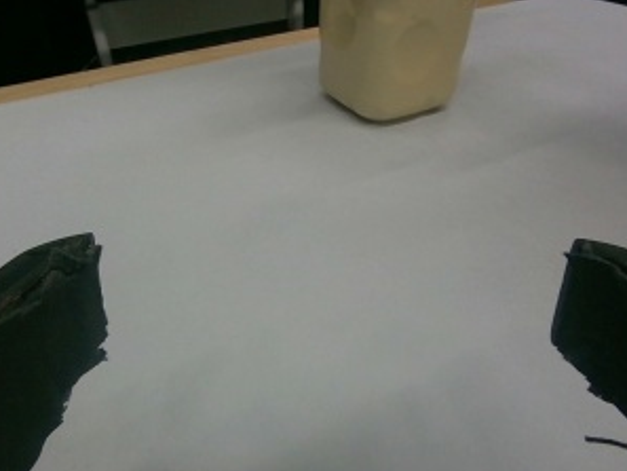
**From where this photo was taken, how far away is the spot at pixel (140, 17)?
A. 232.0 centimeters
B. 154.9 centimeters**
B.

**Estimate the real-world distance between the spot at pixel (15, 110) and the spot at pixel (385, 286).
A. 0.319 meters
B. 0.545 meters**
A.

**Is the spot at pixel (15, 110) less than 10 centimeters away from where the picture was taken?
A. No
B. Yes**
A.

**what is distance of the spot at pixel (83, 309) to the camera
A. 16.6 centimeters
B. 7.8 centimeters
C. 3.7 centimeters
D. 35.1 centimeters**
B.

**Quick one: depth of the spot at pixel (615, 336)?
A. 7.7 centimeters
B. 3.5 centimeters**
A.

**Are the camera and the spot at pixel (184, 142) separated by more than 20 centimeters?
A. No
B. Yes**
B.

